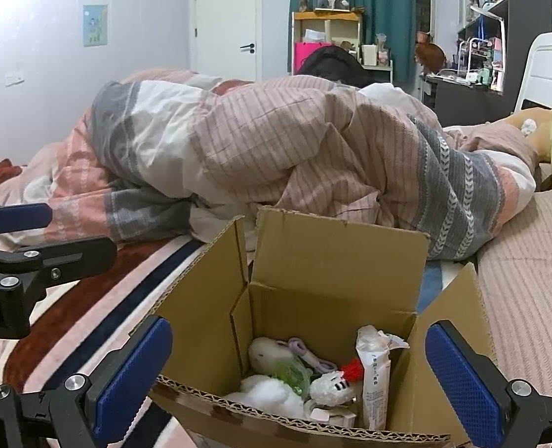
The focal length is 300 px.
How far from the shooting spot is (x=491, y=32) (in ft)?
4.162

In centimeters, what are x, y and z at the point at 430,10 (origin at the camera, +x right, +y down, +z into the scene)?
(139.0, -202.6, 204.5)

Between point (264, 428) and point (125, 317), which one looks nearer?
point (264, 428)

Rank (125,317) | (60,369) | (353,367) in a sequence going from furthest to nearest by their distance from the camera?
(125,317) → (60,369) → (353,367)

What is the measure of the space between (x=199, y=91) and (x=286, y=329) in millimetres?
487

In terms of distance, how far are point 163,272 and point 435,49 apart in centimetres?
235.4

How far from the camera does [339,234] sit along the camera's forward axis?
25.0 cm

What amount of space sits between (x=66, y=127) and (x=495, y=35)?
324.1cm

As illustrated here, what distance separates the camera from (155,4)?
2.432 metres

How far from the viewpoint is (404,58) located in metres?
2.261

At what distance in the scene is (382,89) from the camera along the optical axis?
1.737 ft

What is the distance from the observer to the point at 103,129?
0.542 metres

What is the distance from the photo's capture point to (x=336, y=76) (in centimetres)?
178.9

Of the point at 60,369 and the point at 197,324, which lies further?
the point at 60,369

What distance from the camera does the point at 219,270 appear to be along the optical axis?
217 millimetres

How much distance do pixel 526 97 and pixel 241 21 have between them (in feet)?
9.486

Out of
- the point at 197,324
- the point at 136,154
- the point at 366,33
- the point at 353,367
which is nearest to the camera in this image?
the point at 197,324

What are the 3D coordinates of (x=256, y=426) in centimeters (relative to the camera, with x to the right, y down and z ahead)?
(-0.9, 8.3, 10.5)

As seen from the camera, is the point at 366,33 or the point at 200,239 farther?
the point at 366,33

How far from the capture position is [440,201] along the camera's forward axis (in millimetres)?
394

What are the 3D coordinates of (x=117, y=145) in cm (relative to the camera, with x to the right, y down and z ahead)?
(-30.9, -15.3, 52.2)

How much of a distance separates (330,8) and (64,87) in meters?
2.385

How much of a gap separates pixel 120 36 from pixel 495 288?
10.546 feet
